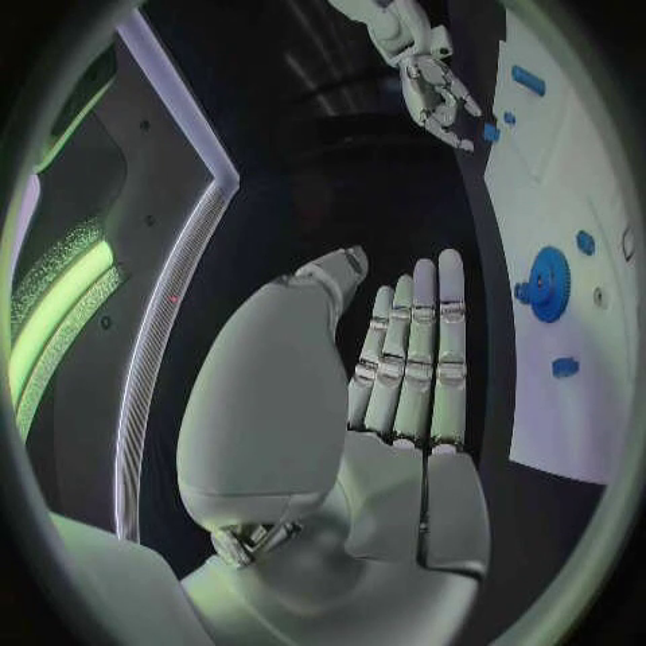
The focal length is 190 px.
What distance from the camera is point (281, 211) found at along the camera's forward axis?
99.7 centimetres

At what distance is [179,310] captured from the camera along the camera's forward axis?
3.461ft

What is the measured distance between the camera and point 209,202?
127.4cm

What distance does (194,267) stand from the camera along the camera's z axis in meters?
1.153

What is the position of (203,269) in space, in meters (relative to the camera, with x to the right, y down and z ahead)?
(-0.855, -0.299, 1.106)

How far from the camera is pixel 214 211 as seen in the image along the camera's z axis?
4.318 feet

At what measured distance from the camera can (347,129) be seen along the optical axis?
39.55 inches

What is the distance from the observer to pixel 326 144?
1120 millimetres

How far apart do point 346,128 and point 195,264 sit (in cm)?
136.3

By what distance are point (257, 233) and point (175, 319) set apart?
76.7 centimetres

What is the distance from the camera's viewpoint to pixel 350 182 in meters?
0.866

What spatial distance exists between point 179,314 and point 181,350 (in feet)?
0.857

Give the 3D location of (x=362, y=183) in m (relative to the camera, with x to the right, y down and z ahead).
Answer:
(0.193, -0.573, 0.828)

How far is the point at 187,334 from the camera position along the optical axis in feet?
3.046

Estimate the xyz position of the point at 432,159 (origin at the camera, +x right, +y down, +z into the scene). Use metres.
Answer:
(0.564, -0.687, 0.713)
